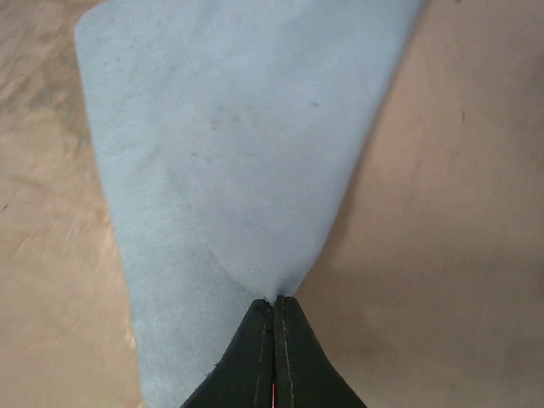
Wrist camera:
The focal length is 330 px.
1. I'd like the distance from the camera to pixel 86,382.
Depth: 120 mm.
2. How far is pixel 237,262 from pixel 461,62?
It comes to 88 mm.
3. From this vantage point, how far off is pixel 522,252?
About 95 mm from the camera.
